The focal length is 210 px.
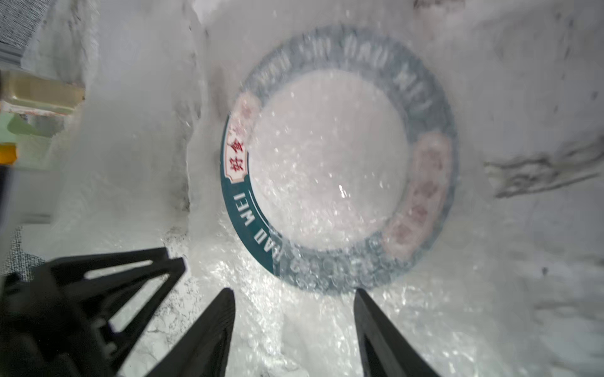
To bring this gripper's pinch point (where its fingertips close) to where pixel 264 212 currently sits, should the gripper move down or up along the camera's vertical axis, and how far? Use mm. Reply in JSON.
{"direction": "up", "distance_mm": 25}

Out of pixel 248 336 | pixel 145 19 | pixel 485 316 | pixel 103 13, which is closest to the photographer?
pixel 485 316

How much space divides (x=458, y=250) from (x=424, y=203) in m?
0.032

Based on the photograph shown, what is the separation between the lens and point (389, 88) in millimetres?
149

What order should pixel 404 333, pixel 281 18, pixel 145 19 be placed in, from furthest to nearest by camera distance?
pixel 145 19 > pixel 281 18 > pixel 404 333

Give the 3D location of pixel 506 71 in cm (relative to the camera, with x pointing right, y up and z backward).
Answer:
(12.1, 6.0, -12.0)

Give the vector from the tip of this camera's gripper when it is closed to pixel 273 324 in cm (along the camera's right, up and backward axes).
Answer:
(-2.1, -7.5, -10.7)

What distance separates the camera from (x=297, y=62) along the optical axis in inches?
7.16

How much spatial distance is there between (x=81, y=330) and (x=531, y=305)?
26.1 centimetres

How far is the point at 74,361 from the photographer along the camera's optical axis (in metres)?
0.123

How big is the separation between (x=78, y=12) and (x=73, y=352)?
0.558 metres

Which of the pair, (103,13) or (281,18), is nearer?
(281,18)

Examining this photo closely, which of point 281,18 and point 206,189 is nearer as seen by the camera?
point 281,18

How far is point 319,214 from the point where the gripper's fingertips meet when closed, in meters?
0.087

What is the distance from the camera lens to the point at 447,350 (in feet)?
0.449

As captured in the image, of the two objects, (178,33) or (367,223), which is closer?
(367,223)

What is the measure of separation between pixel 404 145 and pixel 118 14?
0.453 meters

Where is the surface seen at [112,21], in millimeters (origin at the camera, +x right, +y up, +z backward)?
(-291, 242, -337)

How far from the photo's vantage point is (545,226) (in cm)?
11.4

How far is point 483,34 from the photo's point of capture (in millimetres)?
124

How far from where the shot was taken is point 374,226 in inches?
6.13

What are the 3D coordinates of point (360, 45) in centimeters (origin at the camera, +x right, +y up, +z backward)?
(4.9, 9.7, -15.7)

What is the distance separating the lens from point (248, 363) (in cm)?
21.9

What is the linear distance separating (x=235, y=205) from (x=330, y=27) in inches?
6.51

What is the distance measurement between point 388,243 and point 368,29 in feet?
0.477

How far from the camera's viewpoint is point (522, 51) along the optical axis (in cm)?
11.7

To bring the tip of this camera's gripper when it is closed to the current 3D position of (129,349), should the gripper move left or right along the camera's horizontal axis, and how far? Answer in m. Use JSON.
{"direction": "left", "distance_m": 0.114}
